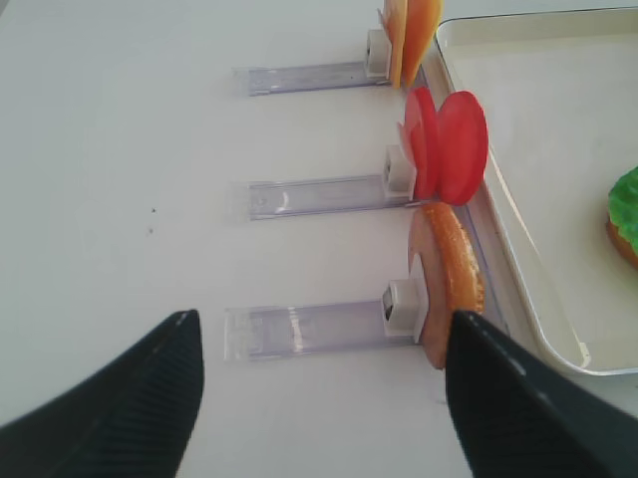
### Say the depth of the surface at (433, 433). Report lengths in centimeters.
About 29.1 centimeters.

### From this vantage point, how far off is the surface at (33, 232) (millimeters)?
Somewhere near 383 millimeters.

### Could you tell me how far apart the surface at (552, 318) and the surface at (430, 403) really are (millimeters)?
approx 105 millimeters

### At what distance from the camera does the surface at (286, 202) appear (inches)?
I'd estimate 15.5 inches.

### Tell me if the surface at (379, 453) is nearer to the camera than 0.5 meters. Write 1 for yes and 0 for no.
1

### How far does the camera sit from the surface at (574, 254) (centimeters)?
It's roughly 35.8 centimeters from the lens.

